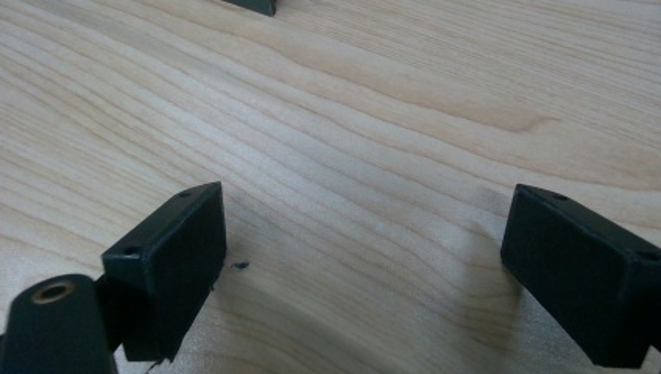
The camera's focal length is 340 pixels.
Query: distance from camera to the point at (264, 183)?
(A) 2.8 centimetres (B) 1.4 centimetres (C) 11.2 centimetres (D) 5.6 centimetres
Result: C
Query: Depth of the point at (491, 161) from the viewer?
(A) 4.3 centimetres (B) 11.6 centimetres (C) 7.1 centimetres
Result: B
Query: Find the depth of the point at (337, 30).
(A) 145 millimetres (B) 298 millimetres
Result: A
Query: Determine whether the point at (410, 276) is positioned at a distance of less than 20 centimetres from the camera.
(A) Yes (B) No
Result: A
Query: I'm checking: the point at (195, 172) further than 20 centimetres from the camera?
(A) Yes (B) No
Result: B
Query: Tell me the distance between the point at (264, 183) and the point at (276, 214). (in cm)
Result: 1.2 centimetres
